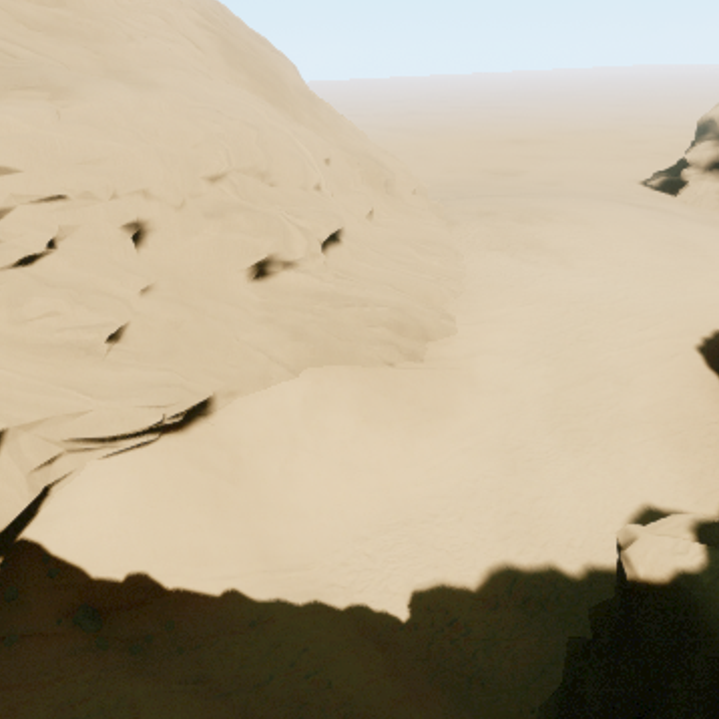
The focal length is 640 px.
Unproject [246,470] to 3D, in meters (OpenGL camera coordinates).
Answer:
(-3.79, -3.67, -22.72)

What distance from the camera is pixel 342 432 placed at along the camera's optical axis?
25069 millimetres

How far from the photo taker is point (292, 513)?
75.1 ft

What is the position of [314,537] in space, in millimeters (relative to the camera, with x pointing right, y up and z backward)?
(-1446, -5861, -22591)

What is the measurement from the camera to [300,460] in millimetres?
23881

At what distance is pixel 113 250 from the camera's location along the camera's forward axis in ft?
71.9

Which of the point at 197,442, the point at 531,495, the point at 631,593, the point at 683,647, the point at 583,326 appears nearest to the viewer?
the point at 683,647

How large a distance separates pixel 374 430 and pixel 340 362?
10.1 feet

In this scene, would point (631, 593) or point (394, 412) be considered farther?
point (394, 412)

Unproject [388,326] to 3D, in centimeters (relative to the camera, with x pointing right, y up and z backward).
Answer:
(139, 162, -2908)

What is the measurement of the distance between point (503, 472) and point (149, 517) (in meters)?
13.3

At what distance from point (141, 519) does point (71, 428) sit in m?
3.33

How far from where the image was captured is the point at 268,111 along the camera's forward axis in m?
28.9

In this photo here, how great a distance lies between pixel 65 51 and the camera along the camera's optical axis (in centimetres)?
2444

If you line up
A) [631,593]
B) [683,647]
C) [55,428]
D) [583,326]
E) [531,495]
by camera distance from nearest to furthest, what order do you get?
[683,647] < [631,593] < [55,428] < [531,495] < [583,326]

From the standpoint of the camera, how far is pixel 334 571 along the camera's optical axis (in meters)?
21.7

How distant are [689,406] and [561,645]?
1470 cm

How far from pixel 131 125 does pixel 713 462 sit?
1046 inches

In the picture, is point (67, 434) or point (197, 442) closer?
point (67, 434)

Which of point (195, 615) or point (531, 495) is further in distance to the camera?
point (531, 495)

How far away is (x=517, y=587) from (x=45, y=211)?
19.5 m

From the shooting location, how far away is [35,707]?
50.8ft

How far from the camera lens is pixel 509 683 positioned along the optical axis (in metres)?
18.9
